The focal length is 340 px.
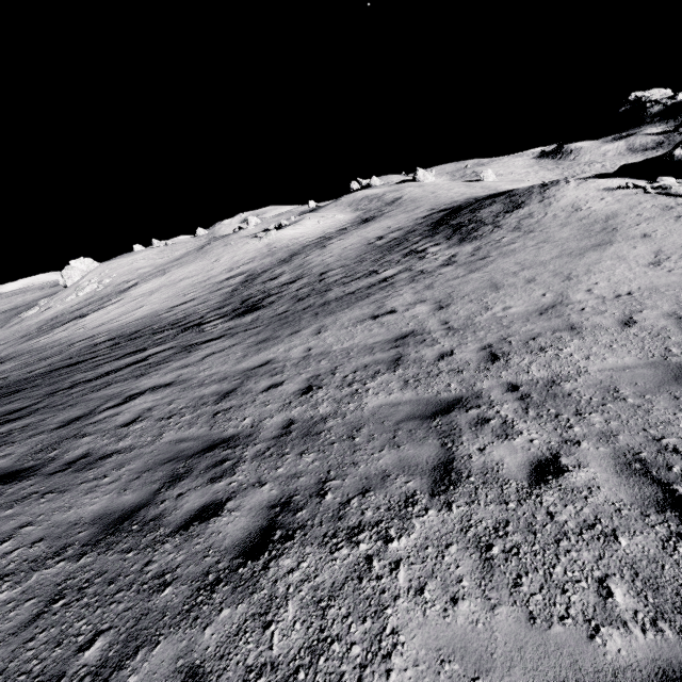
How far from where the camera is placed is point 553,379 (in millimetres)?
6129

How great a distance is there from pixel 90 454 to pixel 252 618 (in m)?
5.77

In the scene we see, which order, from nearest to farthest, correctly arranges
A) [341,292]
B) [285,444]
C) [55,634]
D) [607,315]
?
[55,634] < [285,444] < [607,315] < [341,292]

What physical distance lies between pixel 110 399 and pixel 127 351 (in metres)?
7.55

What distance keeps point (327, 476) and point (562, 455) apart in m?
2.93

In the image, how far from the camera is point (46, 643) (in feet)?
9.43

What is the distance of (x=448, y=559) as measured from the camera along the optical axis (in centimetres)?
303

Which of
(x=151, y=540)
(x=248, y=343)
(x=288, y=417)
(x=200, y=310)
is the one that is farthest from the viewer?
(x=200, y=310)

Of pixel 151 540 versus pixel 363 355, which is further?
pixel 363 355

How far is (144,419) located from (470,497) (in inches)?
284

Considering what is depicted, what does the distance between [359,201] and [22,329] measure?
4975 centimetres

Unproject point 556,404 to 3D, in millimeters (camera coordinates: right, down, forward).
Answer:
(3379, 993, 5340)

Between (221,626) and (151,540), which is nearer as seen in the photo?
(221,626)

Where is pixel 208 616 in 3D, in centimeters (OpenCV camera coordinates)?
(-110, 229, 283)

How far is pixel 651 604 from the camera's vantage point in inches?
98.2

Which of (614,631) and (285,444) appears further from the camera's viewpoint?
(285,444)

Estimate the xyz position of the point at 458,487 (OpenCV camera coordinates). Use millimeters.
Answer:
(1341, 1668, 3883)

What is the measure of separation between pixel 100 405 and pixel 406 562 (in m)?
9.58

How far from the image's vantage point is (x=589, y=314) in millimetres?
8430

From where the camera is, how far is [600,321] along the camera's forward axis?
8000 millimetres

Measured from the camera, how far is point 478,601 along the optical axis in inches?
105

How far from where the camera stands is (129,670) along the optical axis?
2.52 metres

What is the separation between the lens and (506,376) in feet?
21.4
